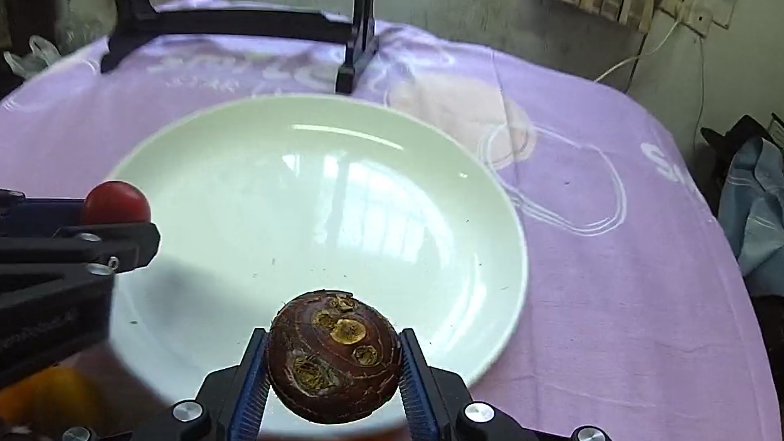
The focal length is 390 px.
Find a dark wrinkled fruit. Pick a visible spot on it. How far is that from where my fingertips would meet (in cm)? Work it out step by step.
Where the fingertips would meet: at (338, 347), depth: about 12.9 cm
Dark wrinkled fruit: at (334, 356), depth: about 10.0 cm
Ahead = object depth - fingertip depth = 10.0 - 12.9 = -2.9 cm
Right of the fingertips: about -0.1 cm
Down from the fingertips: about -0.6 cm
Straight-line distance = sqrt(ahead^2 + right^2 + down^2) = sqrt((-2.9)^2 + (-0.1)^2 + (-0.6)^2) = 3.0 cm
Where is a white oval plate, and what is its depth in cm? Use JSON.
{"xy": [278, 197], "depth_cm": 25.4}
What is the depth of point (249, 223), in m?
0.24
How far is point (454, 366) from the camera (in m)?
0.16
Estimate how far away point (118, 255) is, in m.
0.11
